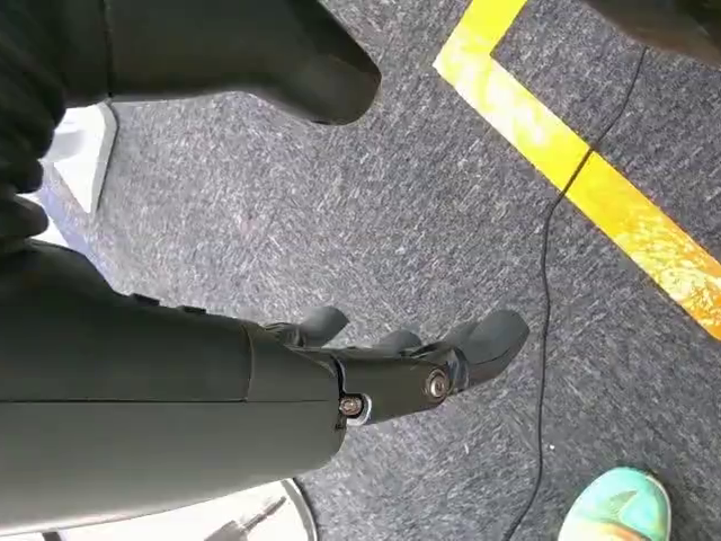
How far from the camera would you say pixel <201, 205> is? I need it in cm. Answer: About 117.0 centimeters.
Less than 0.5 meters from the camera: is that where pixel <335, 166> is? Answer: no
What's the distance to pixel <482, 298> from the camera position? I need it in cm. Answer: Roughly 76.3 centimeters from the viewpoint.
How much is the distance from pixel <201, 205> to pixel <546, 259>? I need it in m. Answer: Roughly 0.815 meters in a straight line.
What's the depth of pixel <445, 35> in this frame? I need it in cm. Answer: Its depth is about 69.9 centimeters.
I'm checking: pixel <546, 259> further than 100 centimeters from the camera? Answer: no
